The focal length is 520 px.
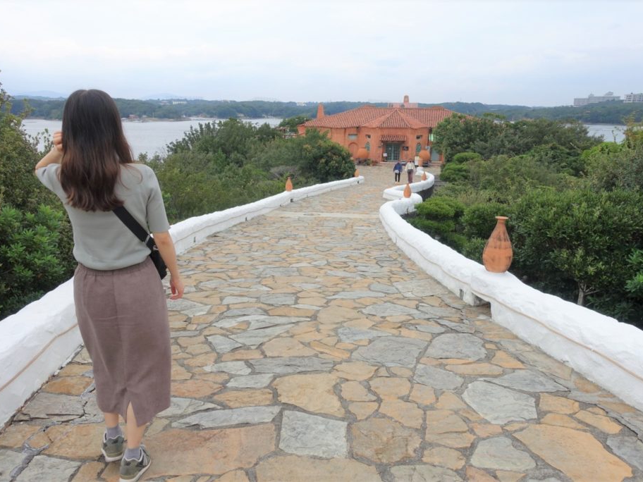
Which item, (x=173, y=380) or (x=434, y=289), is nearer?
(x=173, y=380)

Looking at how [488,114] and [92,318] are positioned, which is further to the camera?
[488,114]

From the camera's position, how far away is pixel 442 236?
11941 millimetres

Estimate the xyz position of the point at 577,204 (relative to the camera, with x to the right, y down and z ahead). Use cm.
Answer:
(346, -49, 698)

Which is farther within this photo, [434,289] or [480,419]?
[434,289]

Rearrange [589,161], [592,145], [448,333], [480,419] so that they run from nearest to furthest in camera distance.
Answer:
[480,419]
[448,333]
[589,161]
[592,145]

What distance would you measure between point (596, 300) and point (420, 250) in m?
2.37

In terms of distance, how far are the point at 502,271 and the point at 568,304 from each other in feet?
3.13

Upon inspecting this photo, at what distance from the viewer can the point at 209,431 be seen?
3.03 meters

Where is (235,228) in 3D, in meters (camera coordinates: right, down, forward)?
(-1.76, -0.25, 10.59)

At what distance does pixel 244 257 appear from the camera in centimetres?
782

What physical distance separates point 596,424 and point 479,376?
0.83 metres

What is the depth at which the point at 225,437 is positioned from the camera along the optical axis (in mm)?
2963

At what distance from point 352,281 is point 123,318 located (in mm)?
4255

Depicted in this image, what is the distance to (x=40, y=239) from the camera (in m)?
4.98

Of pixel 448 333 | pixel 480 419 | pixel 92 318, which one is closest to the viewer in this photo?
pixel 92 318

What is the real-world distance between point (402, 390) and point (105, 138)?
2.48 metres

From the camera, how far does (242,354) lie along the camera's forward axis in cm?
417

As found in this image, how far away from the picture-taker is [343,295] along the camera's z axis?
5821 millimetres

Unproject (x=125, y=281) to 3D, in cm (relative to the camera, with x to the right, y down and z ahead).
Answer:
(-92, 19, 241)

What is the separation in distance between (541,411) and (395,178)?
24808 mm

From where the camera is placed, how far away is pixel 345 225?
1146cm

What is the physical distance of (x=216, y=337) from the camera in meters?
4.52
